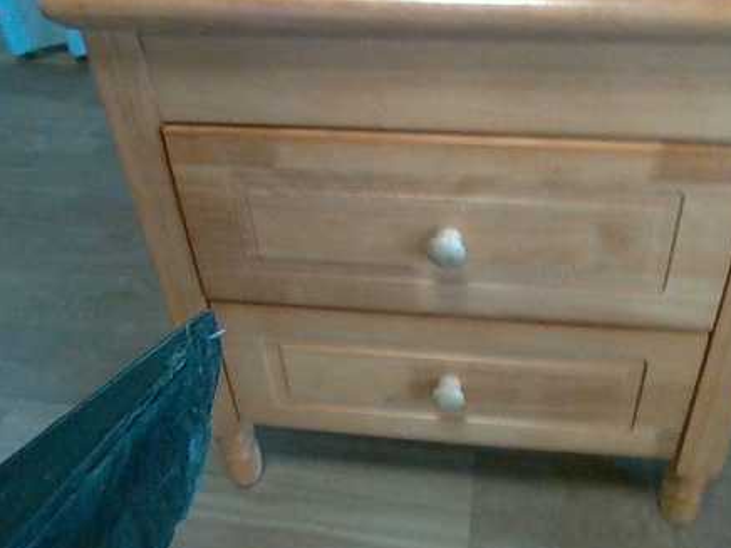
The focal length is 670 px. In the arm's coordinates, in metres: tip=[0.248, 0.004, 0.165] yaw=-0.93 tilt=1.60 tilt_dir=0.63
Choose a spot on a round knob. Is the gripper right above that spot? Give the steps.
Round knob: at (445, 247)
Going straight down, the gripper lands: below the image
Error right in the image: about -0.004 m
Error up in the image: about 0.280 m
Image right, in the arm's axes = (cos(yaw), sin(yaw)) = (cos(-0.93), sin(-0.93)) = (0.598, -0.802)
Image up, in the arm's axes = (-sin(yaw), cos(yaw)) = (0.802, 0.598)
Move = error right * image right + error up * image up = -0.004 * (0.598, -0.802) + 0.280 * (0.802, 0.598) = (0.222, 0.171) m
New position = tip + move = (0.248, 0.004) + (0.222, 0.171) = (0.470, 0.175) m
Length of the move = sqrt(0.222^2 + 0.171^2) = 0.280 m
Lined up (within 0.02 m)? 0.280 >= 0.02, so no
